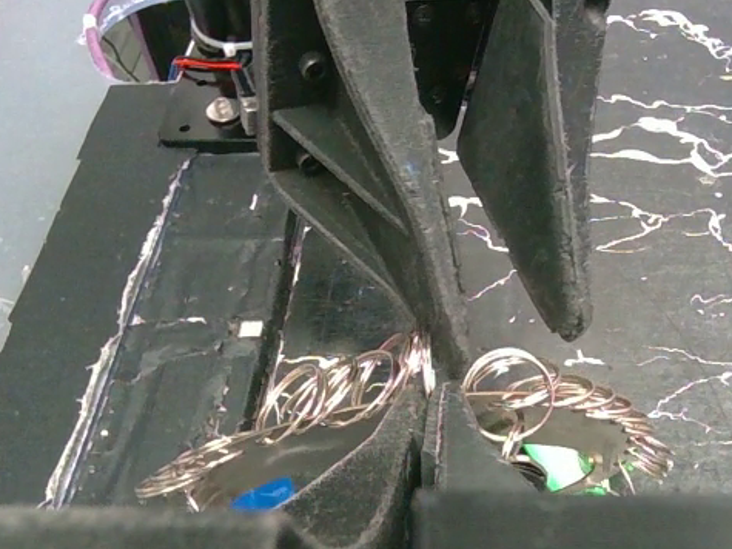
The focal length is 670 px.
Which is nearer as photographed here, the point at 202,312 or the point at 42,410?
the point at 42,410

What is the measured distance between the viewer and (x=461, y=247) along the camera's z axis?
319 millimetres

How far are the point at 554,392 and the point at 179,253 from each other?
234 millimetres

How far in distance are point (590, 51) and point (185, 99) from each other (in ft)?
0.985

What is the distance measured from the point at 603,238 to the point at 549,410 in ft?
0.585

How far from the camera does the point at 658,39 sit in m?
0.401

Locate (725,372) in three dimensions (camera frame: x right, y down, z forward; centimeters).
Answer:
(15.1, 4.1, 26.0)

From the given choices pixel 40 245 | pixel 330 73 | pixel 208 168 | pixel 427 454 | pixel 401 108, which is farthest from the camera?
pixel 208 168

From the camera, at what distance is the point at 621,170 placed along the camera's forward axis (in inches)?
13.29

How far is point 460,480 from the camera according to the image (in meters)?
0.085

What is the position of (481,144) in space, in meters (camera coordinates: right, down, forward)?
(0.033, -0.036, 0.187)

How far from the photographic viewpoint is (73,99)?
42.7cm

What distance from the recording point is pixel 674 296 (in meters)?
0.286

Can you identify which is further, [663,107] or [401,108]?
[663,107]

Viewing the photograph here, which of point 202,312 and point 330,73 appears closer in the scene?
point 330,73

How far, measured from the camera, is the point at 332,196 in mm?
186

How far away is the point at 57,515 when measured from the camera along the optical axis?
0.115 feet

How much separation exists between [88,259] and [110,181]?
0.054 metres

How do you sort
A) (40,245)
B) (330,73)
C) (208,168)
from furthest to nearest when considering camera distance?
(208,168), (40,245), (330,73)

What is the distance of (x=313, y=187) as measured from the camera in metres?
0.188

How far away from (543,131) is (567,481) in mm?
89

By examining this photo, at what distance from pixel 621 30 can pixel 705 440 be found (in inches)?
10.91

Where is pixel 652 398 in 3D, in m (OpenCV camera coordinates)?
(0.117, 0.051, 0.258)
